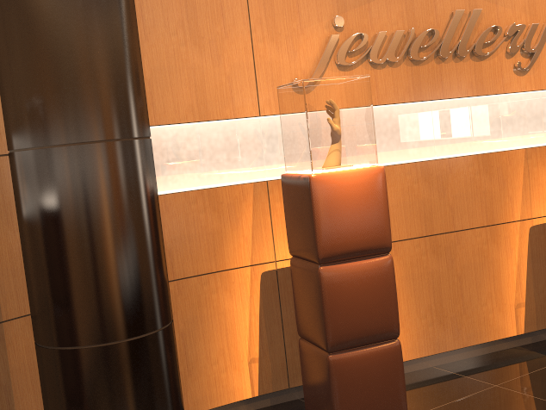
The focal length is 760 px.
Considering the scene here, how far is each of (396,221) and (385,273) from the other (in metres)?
0.99

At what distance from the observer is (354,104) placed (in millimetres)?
4125

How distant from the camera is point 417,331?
17.1ft

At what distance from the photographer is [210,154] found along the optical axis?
4655 mm

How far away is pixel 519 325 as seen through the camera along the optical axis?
5500 mm

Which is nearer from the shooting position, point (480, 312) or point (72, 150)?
point (72, 150)

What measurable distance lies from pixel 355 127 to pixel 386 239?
2.09 feet

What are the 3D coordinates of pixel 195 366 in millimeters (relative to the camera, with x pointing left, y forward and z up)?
(465, 4642, -977)

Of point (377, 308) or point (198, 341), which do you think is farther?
point (198, 341)

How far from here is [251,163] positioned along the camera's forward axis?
4761 millimetres

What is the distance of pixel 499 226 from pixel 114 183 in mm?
3171

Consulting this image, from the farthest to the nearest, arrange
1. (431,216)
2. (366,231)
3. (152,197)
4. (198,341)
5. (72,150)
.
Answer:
(431,216) > (198,341) > (366,231) > (152,197) > (72,150)

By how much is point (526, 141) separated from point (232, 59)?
2256mm

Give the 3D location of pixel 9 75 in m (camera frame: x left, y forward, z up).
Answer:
(1.08, 3.17, 0.53)

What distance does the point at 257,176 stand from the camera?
478 cm

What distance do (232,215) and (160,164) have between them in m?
0.55

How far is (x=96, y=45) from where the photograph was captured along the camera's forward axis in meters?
3.14

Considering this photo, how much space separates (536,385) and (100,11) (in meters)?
3.43

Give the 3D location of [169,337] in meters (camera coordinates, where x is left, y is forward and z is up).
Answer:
(0.46, 3.43, -0.59)

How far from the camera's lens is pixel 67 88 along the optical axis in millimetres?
3112

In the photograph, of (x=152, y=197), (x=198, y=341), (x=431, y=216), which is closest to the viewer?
(x=152, y=197)

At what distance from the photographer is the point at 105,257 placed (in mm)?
3188

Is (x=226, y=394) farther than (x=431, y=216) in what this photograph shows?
No
